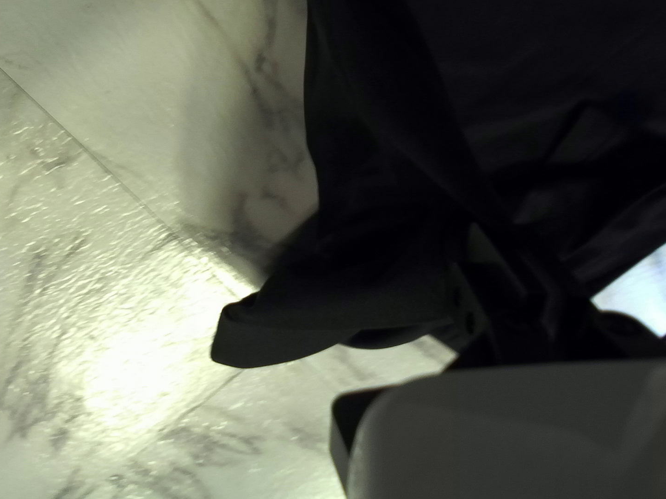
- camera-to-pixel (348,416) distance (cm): 10
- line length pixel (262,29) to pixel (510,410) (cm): 29
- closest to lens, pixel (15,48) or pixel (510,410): pixel (510,410)
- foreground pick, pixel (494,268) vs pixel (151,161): pixel (494,268)
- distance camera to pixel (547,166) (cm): 42
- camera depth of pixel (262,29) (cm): 31
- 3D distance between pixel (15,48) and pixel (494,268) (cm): 28
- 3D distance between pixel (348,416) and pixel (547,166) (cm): 37
